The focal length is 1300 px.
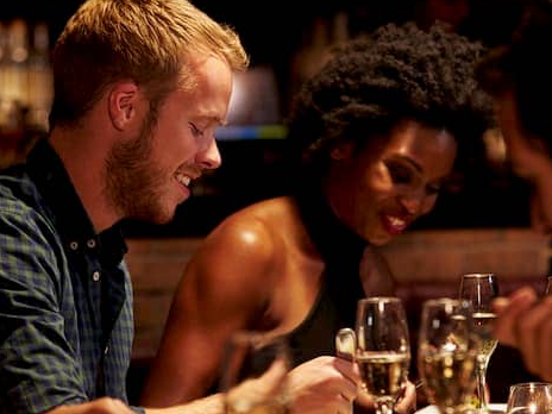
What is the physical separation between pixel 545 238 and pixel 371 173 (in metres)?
2.89

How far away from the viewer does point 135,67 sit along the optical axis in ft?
8.56

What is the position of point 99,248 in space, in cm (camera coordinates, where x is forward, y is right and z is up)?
(256, -35, -8)

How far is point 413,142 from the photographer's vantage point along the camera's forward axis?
11.2ft

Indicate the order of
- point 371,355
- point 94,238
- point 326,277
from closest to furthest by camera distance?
point 371,355 < point 94,238 < point 326,277

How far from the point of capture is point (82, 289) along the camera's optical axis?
2.49 metres

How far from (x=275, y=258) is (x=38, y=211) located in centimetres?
93

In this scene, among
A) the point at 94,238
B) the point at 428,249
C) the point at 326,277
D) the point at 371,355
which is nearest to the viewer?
the point at 371,355

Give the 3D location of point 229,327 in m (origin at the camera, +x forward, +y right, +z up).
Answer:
(3.09, -0.11, -0.29)

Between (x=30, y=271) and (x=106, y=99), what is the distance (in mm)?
465

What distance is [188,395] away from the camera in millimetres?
3012

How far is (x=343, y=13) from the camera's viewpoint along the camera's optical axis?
7051 mm

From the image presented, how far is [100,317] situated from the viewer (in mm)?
2554

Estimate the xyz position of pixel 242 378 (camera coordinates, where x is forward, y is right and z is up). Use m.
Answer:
(1.52, -0.04, -0.20)

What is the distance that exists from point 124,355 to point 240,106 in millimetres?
4410

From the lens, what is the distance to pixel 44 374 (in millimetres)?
2134

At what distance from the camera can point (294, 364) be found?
309cm

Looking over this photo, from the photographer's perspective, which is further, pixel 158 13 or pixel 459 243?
pixel 459 243

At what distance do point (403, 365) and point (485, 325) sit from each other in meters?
0.61

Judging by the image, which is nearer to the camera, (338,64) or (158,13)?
(158,13)

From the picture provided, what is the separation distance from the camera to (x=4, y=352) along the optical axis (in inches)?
85.2

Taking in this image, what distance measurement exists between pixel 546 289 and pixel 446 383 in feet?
3.13

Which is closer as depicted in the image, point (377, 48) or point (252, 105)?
point (377, 48)
